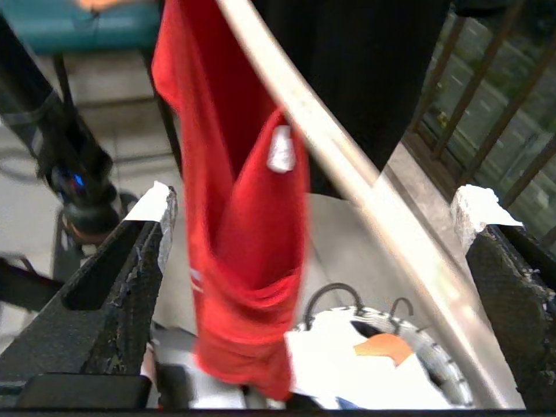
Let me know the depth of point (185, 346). 0.808 meters
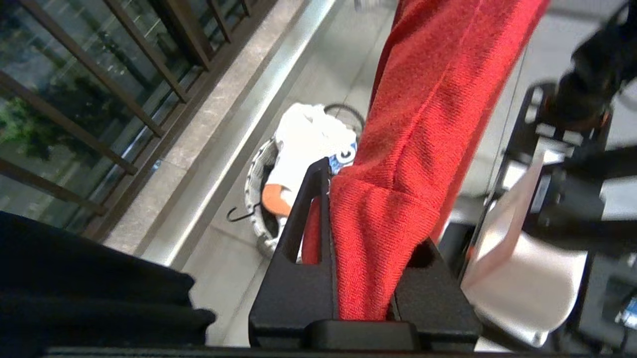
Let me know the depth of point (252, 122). 1.175 meters
